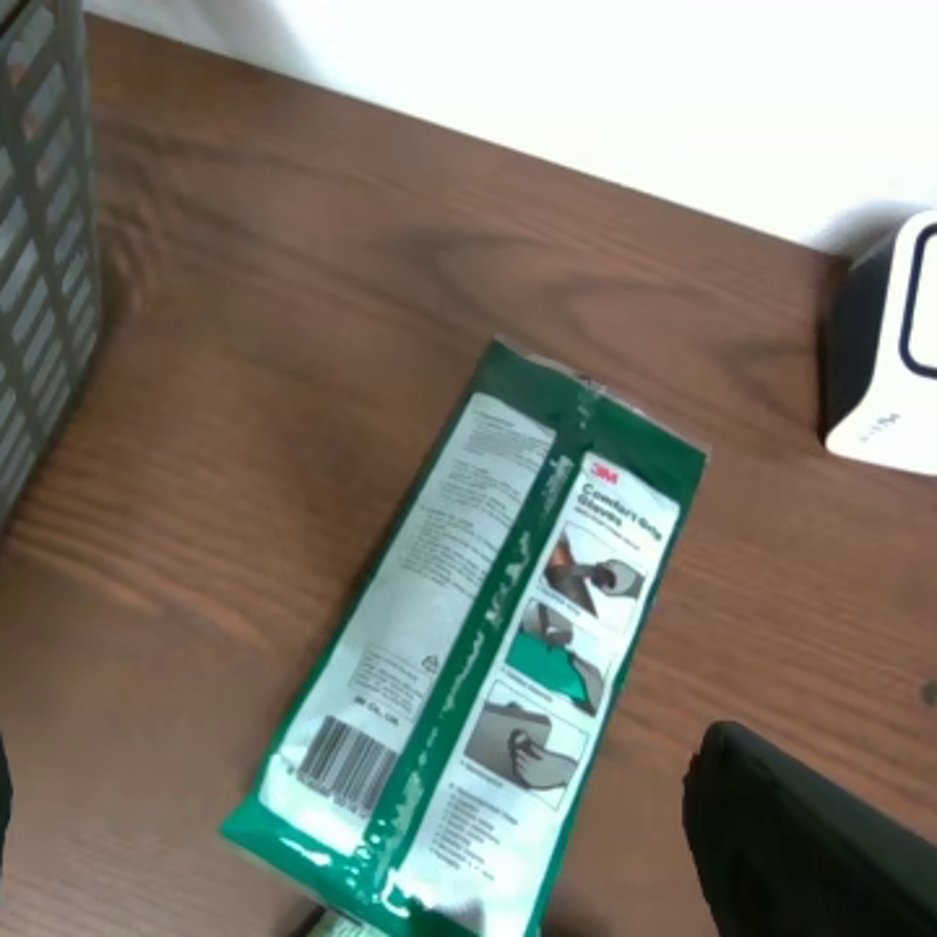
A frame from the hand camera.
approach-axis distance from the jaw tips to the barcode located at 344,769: 0.199 m
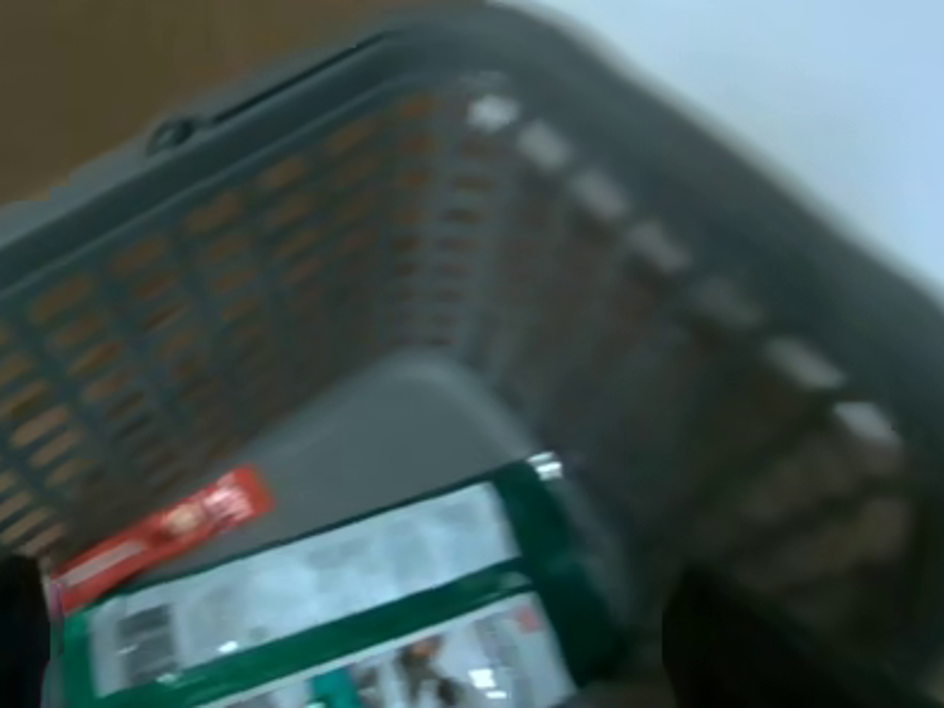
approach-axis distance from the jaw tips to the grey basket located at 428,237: 0.348 m
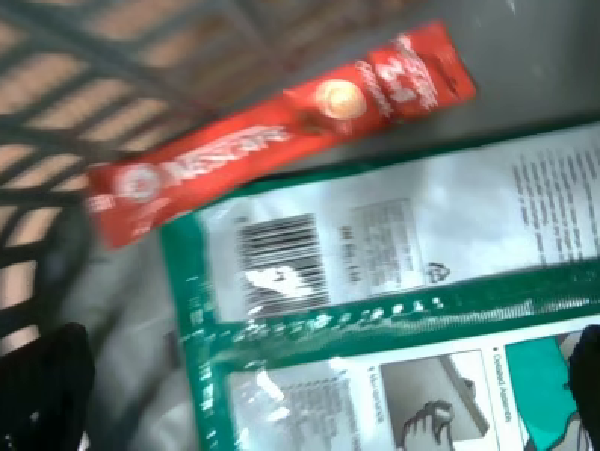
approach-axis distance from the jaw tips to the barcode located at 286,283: 0.087 m
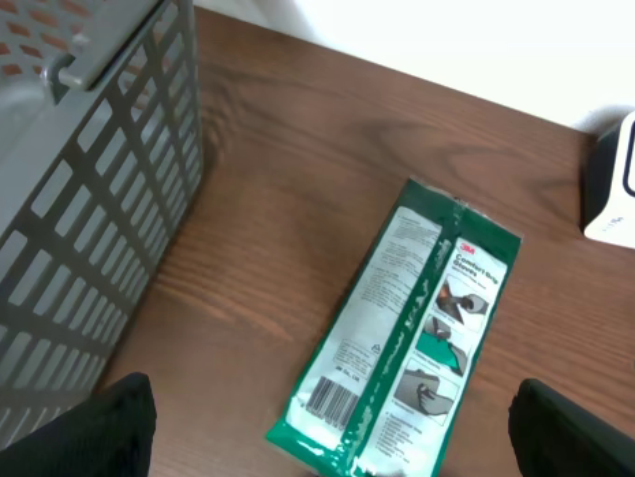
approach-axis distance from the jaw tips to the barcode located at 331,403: 0.201 m
